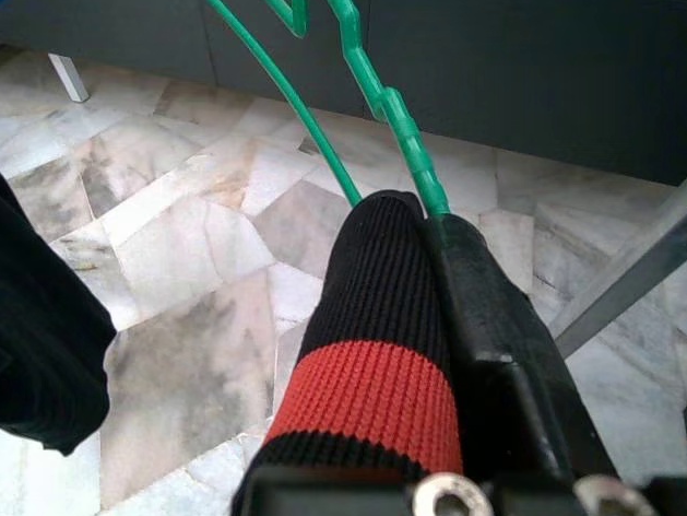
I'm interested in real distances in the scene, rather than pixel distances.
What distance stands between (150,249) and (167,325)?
0.218 m

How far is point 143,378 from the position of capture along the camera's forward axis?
33.01 inches

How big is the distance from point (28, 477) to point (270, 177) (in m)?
0.807

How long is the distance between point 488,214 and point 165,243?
0.796 m

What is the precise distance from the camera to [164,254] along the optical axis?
1.026m

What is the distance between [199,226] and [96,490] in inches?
22.89

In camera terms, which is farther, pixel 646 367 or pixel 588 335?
pixel 646 367

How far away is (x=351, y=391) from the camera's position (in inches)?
2.38

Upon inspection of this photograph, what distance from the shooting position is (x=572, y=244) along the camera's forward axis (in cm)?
105.2

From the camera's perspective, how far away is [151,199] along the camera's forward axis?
1.139 metres

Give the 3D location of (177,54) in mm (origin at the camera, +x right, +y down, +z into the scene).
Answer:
(-396, -485, 1044)

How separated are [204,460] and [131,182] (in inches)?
30.42

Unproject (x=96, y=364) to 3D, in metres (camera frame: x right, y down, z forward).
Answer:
(-0.398, 0.172, 0.709)

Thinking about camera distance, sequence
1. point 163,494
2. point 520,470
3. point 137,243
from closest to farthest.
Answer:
1. point 520,470
2. point 163,494
3. point 137,243

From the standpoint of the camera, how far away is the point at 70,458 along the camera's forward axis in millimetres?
745

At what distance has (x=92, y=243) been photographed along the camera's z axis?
1.040m

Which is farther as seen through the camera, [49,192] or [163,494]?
[49,192]

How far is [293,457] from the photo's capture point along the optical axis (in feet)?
0.222

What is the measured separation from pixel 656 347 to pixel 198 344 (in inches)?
36.62

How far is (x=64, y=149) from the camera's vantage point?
126.2 cm

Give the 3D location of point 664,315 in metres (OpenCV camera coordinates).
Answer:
(0.690, 0.123, 0.941)

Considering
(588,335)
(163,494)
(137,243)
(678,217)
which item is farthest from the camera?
(137,243)

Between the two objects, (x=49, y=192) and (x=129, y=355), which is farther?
(x=49, y=192)
